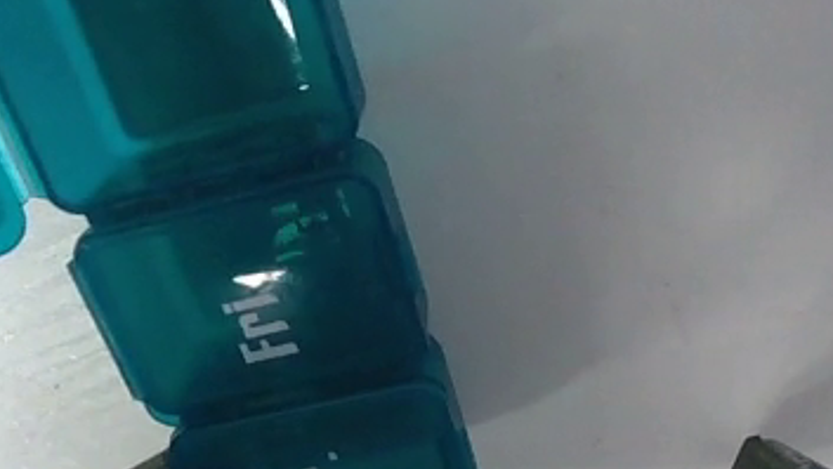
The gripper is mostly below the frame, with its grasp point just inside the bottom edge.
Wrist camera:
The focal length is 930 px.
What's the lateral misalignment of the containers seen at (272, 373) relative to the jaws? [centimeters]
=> left: 2.5
